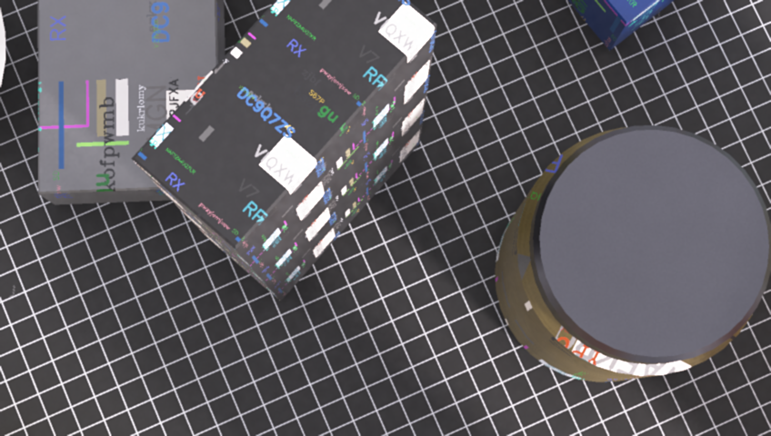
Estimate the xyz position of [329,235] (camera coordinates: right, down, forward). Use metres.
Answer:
(-0.022, 0.007, 0.531)

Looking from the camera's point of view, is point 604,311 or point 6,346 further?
point 6,346

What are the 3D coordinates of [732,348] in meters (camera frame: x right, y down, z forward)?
(0.144, 0.054, 0.549)

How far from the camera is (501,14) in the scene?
570 millimetres

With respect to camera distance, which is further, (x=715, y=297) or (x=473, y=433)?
(x=473, y=433)

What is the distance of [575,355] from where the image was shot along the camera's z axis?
45.6cm

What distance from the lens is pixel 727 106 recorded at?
565 mm

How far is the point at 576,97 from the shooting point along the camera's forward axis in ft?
1.853

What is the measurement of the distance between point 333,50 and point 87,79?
181 mm

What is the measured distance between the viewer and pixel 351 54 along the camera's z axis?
38.8cm

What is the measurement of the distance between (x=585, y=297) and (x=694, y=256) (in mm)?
39

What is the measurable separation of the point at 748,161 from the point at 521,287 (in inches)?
6.02

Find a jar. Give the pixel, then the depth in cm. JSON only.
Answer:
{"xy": [635, 255], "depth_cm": 43.9}

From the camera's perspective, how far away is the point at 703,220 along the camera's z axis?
0.441 m

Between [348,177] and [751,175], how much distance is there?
0.194 m

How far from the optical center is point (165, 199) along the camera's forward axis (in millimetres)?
554

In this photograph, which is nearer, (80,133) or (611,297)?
(611,297)

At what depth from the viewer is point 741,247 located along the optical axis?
439 mm
